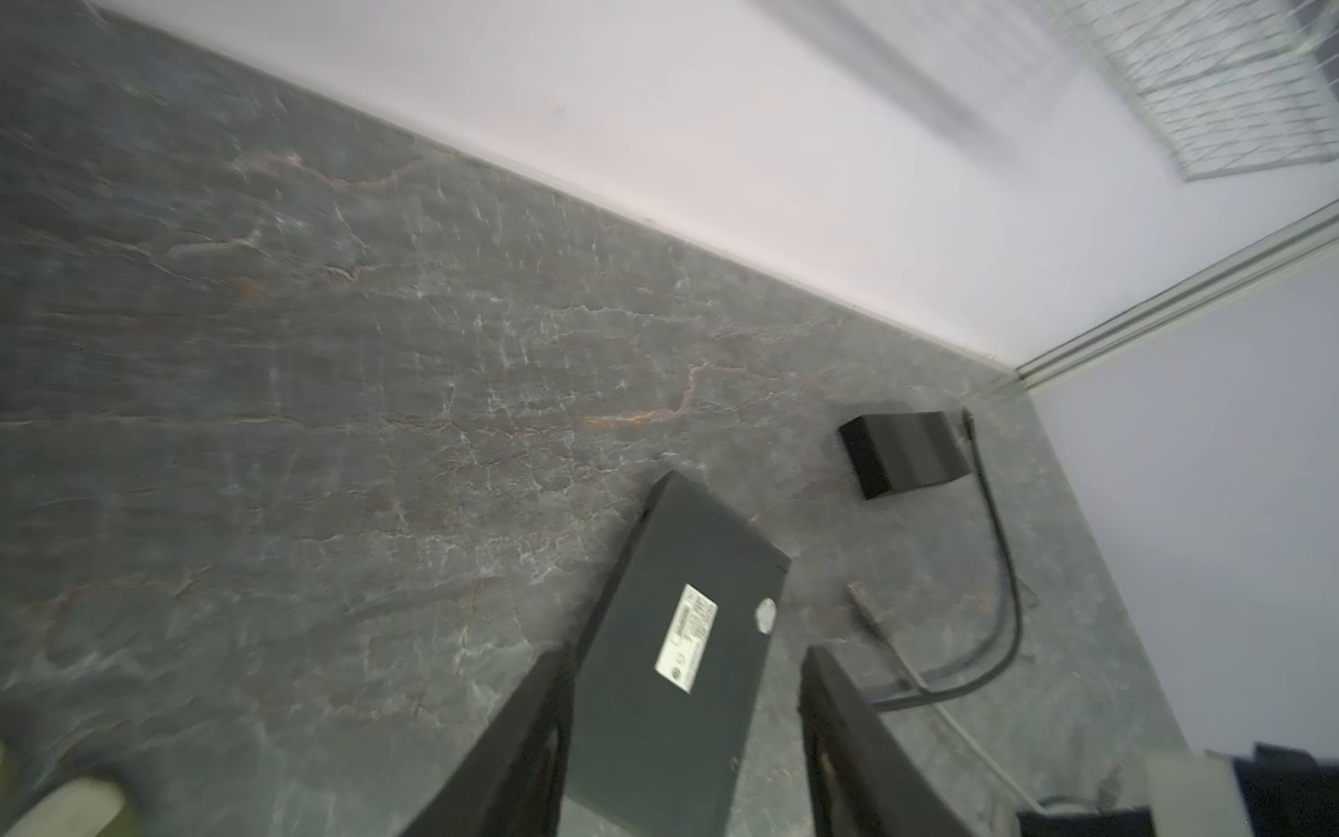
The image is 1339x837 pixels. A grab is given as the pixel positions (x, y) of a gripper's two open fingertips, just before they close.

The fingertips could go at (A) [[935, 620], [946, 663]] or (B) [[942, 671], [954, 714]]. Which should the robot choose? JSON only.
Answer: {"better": "B", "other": "misses"}

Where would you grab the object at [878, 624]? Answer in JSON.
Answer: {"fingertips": [[961, 659], [973, 703]]}

